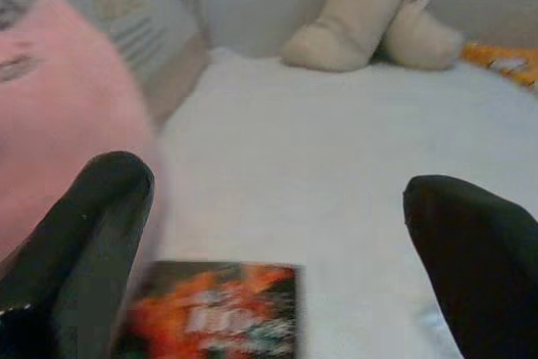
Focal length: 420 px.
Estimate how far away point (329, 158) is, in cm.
62.7
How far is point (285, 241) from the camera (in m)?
0.437
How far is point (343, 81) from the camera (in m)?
0.999
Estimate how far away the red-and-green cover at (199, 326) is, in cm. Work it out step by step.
Actual size ≈ 14.0 cm
Edge pixels: (124, 326), (297, 326)
Apparent size = 297 - 124 = 173 px
Distance from the camera = focal length * actual size / apparent size = 420 * 14.0 / 173 = 34.0 cm
